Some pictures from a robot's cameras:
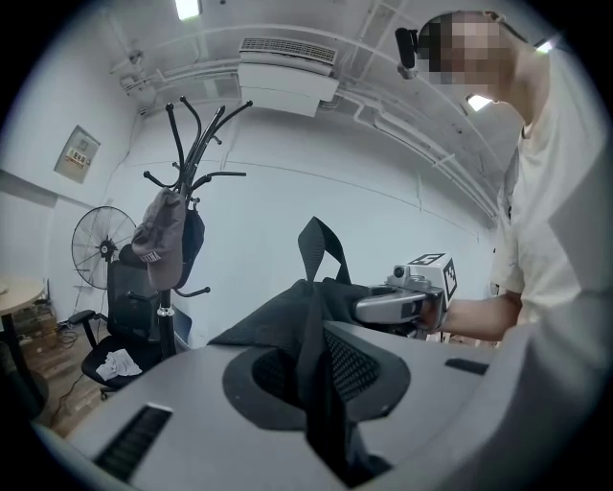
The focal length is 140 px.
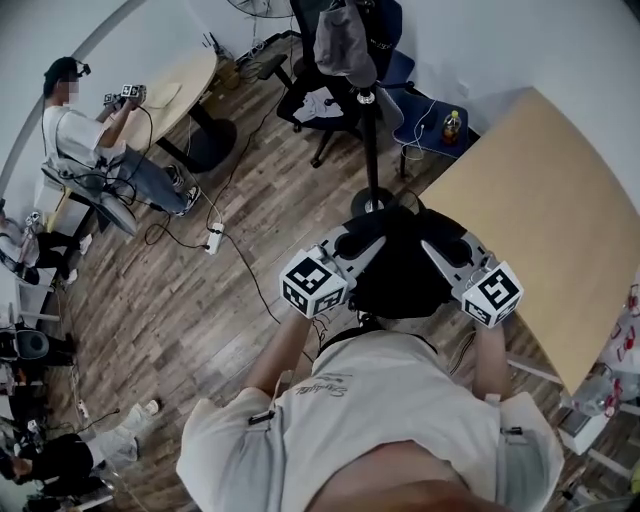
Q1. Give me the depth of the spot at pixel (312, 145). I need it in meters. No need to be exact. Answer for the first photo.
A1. 1.5

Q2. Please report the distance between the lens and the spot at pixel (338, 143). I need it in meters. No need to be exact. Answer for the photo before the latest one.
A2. 1.6

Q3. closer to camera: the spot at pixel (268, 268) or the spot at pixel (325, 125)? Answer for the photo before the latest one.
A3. spot at pixel (268, 268)

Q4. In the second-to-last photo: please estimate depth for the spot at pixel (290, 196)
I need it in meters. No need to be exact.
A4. 1.4

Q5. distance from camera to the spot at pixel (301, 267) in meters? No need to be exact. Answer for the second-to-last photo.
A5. 1.4

